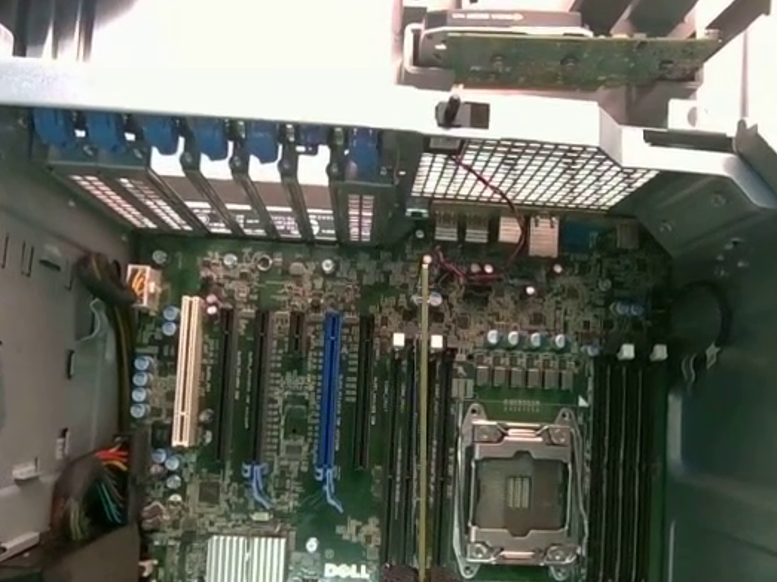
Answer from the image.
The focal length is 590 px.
**Question:** If you faced the camera, which of your ears, right or left, would be farther from the CPU socket?
**Answer:** right

**Question:** Does the CPU socket lie within pixel columns 0 to width / 2?
**Answer:** no

